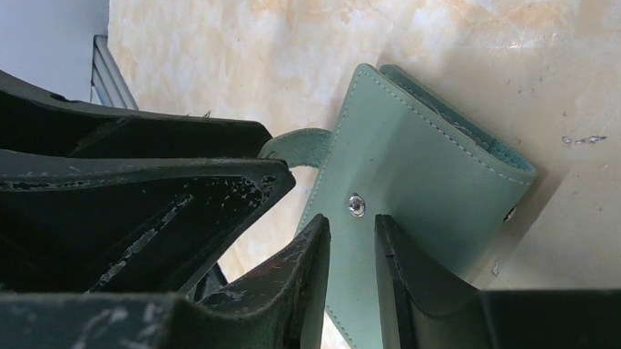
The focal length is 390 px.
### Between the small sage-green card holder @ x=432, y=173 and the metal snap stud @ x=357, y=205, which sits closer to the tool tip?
metal snap stud

